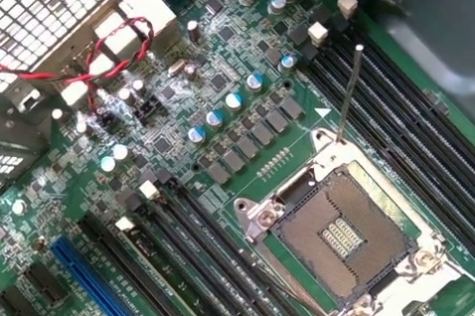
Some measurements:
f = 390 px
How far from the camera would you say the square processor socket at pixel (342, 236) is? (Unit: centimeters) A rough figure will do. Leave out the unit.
21
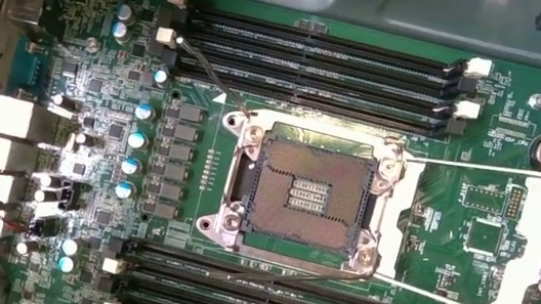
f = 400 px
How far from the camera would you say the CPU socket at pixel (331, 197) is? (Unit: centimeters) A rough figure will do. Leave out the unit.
21
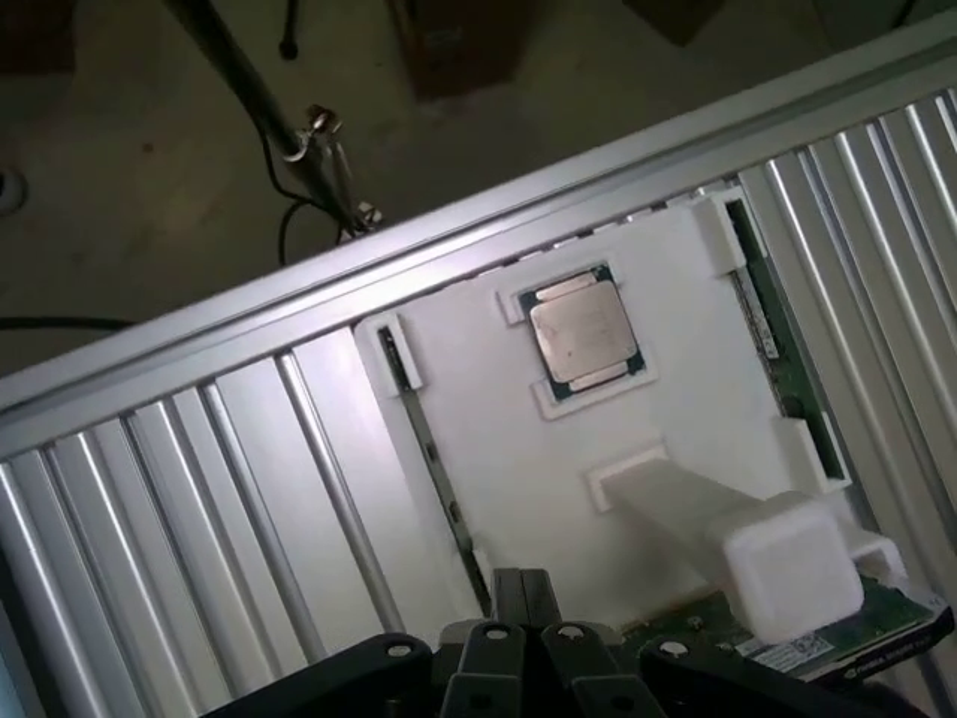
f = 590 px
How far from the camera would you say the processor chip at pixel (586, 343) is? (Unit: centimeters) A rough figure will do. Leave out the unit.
27
